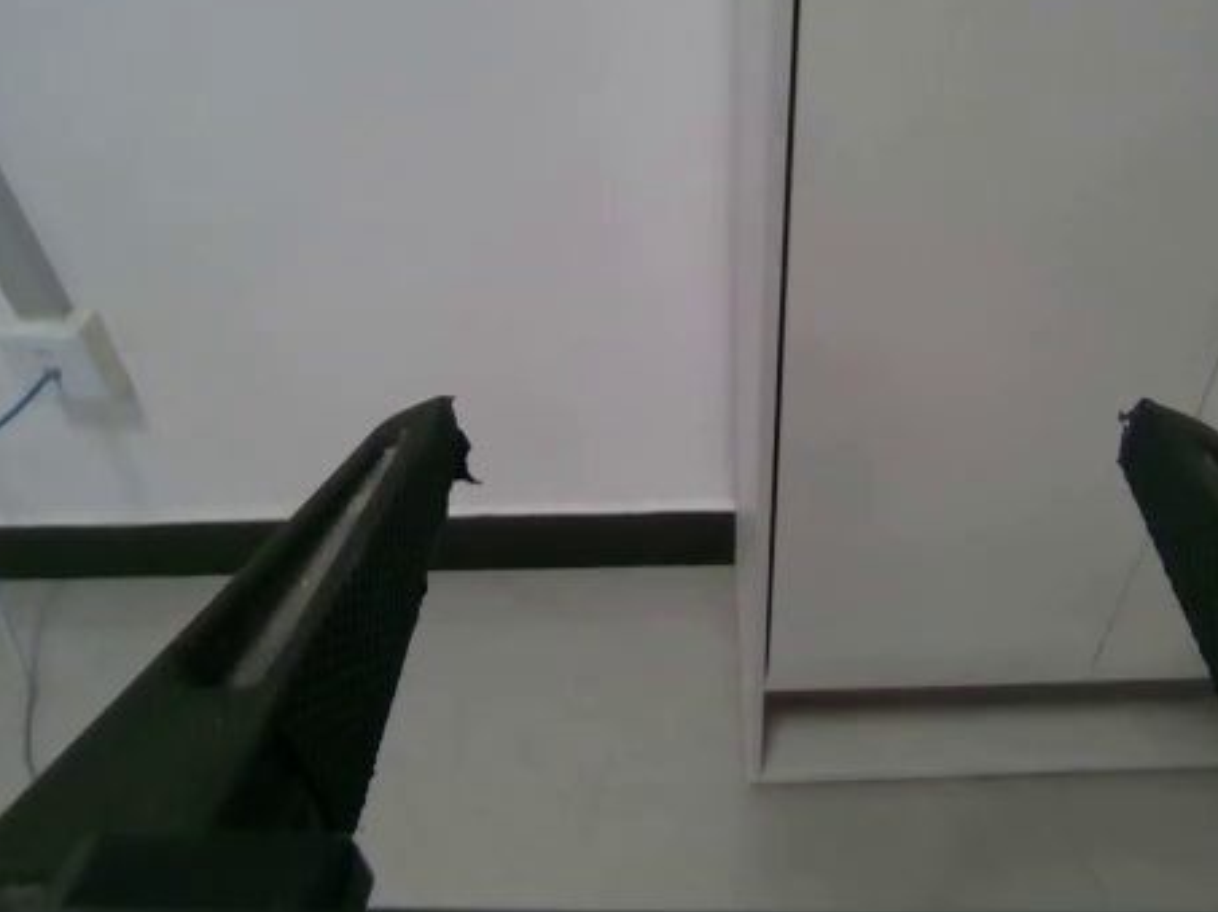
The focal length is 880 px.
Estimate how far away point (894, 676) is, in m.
0.540
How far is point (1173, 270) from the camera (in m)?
0.373
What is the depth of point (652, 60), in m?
0.524
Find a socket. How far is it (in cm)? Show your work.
Location: (63, 343)
Opposite edges: (16, 371), (116, 352)
Size in the image = sqrt((116 - 16)**2 + (371 - 352)**2) = 102 px
Actual size ~ 6.7 cm
Distance = focal length * actual size / size in the image = 880 * 6.7 / 102 = 57.8 cm
